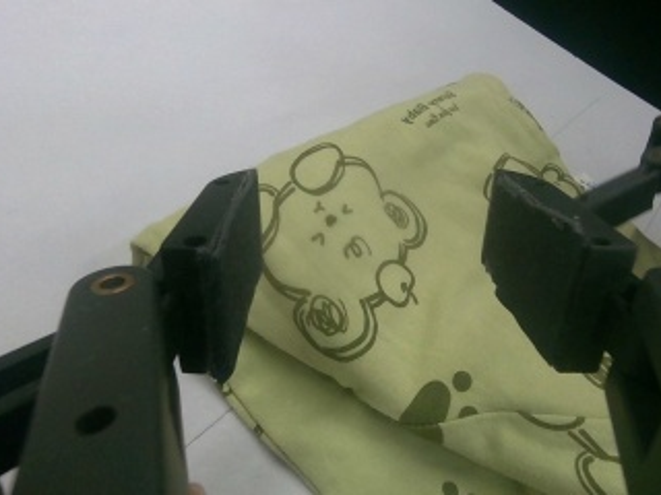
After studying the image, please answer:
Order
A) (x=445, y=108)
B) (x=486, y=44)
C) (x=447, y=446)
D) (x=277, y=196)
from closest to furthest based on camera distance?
(x=447, y=446) → (x=277, y=196) → (x=445, y=108) → (x=486, y=44)

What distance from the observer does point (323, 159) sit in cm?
20.4

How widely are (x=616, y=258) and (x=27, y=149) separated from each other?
22.9 centimetres

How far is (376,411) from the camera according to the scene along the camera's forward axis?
17.2 centimetres

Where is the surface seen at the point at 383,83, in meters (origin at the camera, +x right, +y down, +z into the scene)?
(0.038, -0.119, 0.323)

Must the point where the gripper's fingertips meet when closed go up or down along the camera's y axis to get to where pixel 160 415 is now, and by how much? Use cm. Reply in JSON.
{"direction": "down", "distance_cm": 2.4}

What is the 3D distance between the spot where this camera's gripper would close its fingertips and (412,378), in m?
0.079

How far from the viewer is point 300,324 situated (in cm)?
16.2

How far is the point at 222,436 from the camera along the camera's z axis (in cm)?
15.3

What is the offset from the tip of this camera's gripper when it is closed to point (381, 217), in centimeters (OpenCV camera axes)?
(1.5, -0.9, 9.4)

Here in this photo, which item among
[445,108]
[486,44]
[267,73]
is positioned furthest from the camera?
[486,44]

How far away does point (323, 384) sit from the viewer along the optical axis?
173 millimetres

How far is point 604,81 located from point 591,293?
1.502 ft

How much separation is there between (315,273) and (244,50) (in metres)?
0.198

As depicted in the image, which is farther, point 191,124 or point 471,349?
point 191,124

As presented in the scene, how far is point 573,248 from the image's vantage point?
0.083 m

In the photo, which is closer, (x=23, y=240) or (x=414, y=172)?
(x=23, y=240)

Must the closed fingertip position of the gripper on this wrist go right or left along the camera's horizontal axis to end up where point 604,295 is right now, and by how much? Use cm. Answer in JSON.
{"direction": "right", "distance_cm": 4.3}

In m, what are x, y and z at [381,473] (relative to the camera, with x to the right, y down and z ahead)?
(0.018, 0.081, 0.159)

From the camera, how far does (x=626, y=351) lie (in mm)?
78

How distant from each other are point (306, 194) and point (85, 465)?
0.152 meters

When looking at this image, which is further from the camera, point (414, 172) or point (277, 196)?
point (414, 172)

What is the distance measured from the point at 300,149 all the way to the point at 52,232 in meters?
0.107

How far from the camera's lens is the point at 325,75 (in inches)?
12.15

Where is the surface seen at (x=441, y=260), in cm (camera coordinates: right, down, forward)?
(4.9, 0.6, 19.8)

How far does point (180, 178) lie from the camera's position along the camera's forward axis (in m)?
0.218

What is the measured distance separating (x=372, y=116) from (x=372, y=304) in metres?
0.106
